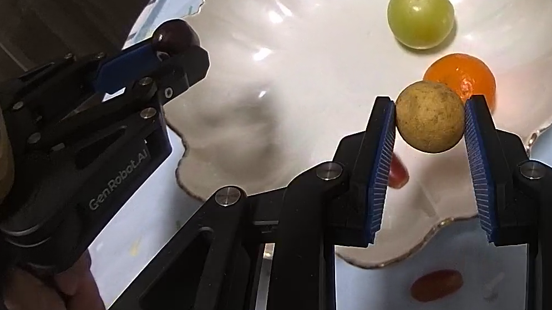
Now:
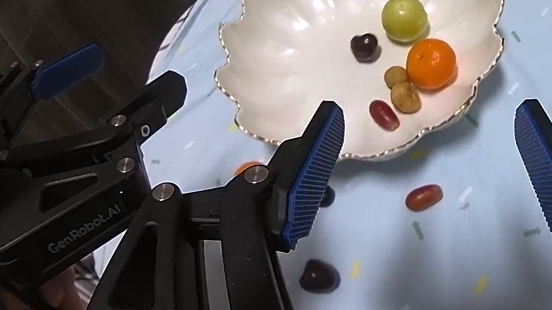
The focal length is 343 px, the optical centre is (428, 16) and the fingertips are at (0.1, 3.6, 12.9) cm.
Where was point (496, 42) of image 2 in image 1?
out of view
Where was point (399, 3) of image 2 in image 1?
out of view
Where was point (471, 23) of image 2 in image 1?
[518, 28]
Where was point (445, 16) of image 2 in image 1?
[477, 12]
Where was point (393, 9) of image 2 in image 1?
[405, 3]
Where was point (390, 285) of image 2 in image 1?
out of view
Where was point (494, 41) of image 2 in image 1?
out of view
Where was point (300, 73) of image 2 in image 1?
[278, 84]
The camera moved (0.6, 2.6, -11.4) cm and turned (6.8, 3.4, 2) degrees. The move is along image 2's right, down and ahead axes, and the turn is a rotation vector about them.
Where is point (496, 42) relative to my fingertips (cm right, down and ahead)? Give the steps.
In image 1: out of view, so can't triangulate
Depth by eye ≈ 28.7 cm
Right of the camera = (x − centre x) × depth / focal length = (496 − 428) × 28.7 / 343 = 5.7 cm
Down from the camera = (y − centre y) × depth / focal length = (42 − 16) × 28.7 / 343 = 2.2 cm
Offset = (right, down, depth) − fingertips = (5.7, 2.2, 28.7) − (0.1, 3.6, 12.9) = (5.6, -1.4, 15.8) cm
Between the fingers? no
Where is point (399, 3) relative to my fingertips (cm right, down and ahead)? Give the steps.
In image 1: out of view, so can't triangulate
Depth by eye ≈ 34.5 cm
Right of the camera = (x − centre x) × depth / focal length = (399 − 428) × 34.5 / 343 = -2.9 cm
Down from the camera = (y − centre y) × depth / focal length = (3 − 16) × 34.5 / 343 = -1.3 cm
Offset = (right, down, depth) − fingertips = (-2.9, -1.3, 34.5) − (0.1, 3.6, 12.9) = (-3.0, -4.9, 21.6) cm
Between the fingers? no
